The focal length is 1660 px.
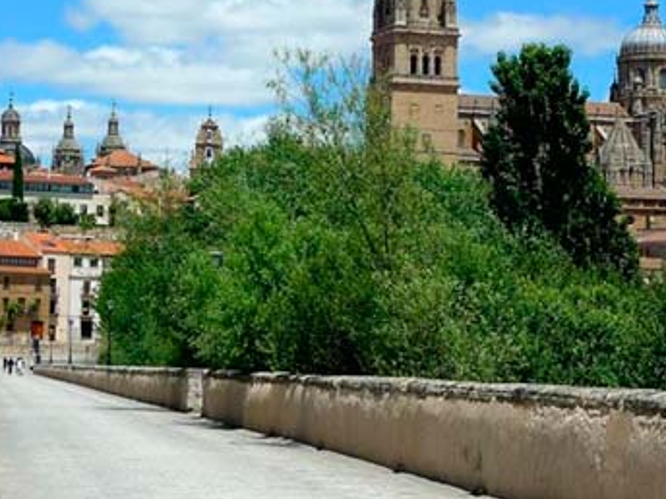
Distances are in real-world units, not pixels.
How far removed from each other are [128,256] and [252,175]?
7.33 meters

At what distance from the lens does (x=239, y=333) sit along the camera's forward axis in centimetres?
3613

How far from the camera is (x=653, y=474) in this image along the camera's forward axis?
12526mm

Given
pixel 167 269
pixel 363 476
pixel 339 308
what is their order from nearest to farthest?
pixel 363 476
pixel 339 308
pixel 167 269

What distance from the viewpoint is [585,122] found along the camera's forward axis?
2738 inches

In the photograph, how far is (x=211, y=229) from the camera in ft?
201

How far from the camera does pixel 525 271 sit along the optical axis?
34.5 m

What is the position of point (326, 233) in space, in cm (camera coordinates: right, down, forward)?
(-13, -31, 3111)

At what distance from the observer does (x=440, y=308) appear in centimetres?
2577

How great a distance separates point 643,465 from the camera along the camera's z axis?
41.6 feet

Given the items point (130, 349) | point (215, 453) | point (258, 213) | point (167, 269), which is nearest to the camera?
point (215, 453)

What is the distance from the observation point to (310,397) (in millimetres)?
25709

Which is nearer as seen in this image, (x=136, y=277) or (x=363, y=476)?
(x=363, y=476)

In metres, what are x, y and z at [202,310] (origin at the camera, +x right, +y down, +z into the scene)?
(-3.29, 1.54, 41.77)

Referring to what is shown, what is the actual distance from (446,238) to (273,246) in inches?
298

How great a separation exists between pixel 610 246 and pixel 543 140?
5287mm

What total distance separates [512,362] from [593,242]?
4313 cm

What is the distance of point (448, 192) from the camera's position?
2613 inches

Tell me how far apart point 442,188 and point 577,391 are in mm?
53220

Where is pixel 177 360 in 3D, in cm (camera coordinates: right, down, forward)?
(-521, 373, 5549)

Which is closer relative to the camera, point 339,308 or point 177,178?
point 339,308

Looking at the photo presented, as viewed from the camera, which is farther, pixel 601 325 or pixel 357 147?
pixel 357 147

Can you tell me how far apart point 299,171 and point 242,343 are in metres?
9.72
